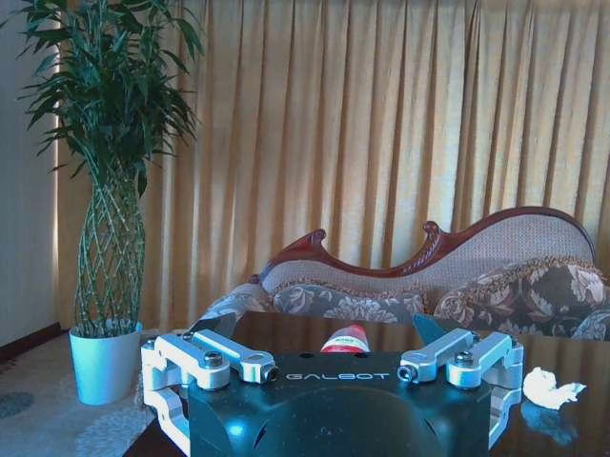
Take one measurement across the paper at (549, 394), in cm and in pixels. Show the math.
True size ≈ 3.7 cm
Endpoints: (545, 407), (555, 380)
Size in the image = √((555 - 545)² + (407 - 380)²) = 29 px
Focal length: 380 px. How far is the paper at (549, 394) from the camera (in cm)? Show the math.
Depth = focal length × true size / size in the image = 380 × 3.7 / 29 = 48.5 cm
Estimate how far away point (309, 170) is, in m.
2.452
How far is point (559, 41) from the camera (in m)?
2.317
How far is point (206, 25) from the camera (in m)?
2.415
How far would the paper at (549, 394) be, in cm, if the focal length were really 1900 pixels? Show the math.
Depth = focal length × true size / size in the image = 1900 × 3.7 / 29 = 242.4 cm
